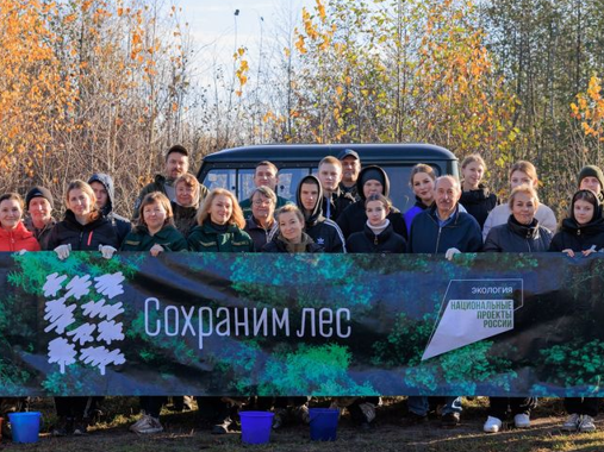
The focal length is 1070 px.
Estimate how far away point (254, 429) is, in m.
7.535
